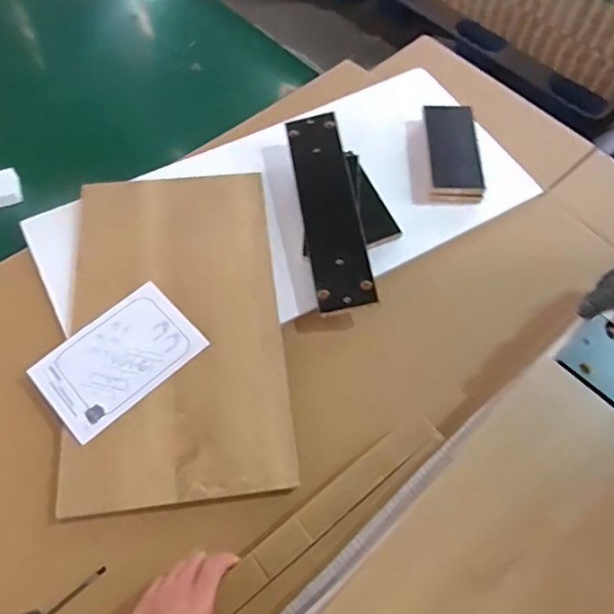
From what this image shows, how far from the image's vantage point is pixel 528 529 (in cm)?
50.2

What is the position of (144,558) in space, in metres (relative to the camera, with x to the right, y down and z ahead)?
(-0.198, 0.306, 0.606)

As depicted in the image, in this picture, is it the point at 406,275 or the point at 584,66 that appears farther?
the point at 584,66

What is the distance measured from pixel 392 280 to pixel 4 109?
1.103m

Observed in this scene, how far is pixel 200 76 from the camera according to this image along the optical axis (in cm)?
143.1

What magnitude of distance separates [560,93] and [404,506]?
1973mm

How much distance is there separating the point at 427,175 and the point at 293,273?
0.302 metres

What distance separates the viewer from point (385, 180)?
86.4 cm

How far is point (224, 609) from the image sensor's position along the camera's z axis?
1.744 ft

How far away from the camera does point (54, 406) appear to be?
66.7 cm

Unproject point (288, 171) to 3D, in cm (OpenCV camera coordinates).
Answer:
(-3.2, -22.9, 85.3)

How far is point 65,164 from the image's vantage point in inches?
55.48

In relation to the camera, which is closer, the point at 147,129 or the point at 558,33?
the point at 147,129

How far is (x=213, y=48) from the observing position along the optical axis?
1.398 metres

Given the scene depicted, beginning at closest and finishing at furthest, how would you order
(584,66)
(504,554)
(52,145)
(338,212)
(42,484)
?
1. (504,554)
2. (42,484)
3. (338,212)
4. (52,145)
5. (584,66)

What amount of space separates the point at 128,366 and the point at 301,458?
273 mm

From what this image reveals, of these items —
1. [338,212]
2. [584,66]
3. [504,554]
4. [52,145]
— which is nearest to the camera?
[504,554]

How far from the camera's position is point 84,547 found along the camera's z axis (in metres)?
0.596

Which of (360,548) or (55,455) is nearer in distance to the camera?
(360,548)

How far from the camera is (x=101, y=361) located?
69.5 centimetres

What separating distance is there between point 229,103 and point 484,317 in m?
1.060

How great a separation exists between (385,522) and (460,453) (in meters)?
0.116

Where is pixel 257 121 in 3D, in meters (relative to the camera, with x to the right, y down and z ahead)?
(-0.094, -0.352, 0.961)
